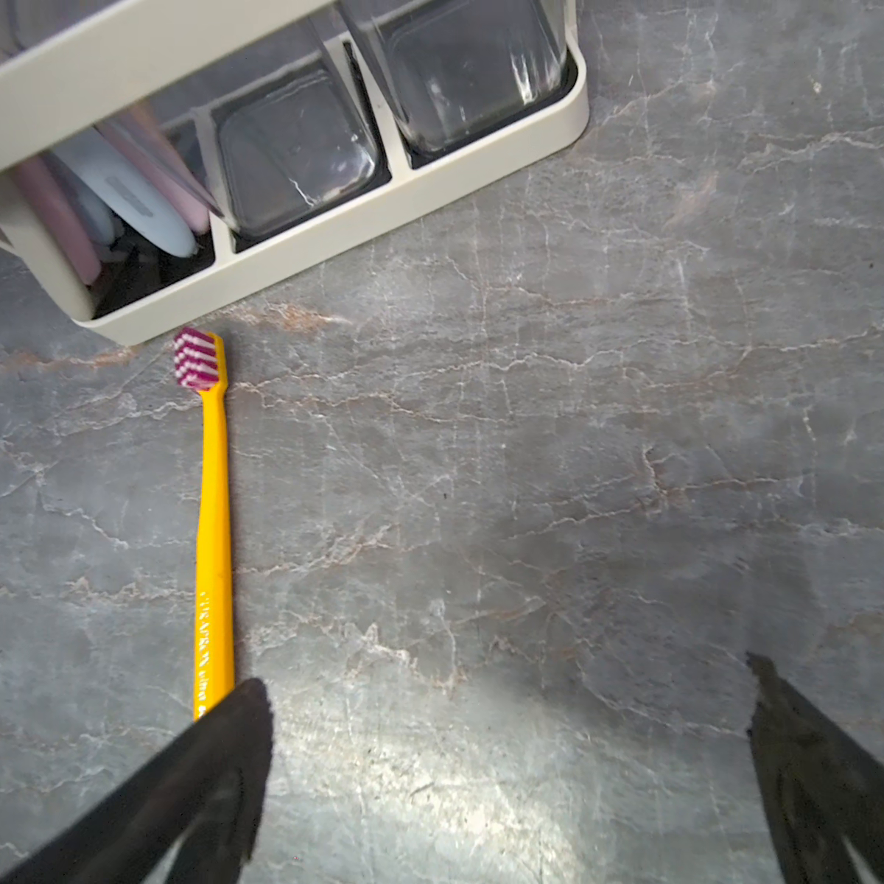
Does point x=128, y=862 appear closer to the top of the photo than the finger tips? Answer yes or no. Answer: No.
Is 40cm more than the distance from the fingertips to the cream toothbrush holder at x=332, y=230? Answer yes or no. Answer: Yes.
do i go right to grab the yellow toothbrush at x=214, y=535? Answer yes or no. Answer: No.
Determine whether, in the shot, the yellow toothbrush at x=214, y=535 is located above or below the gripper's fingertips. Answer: Above.
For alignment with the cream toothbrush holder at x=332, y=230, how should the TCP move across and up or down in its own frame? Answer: Left: 72mm / up: 66mm.
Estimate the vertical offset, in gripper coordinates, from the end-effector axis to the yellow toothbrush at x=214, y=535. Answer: Down: 28mm.
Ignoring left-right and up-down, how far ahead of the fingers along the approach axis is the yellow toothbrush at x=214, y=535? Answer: 86mm.
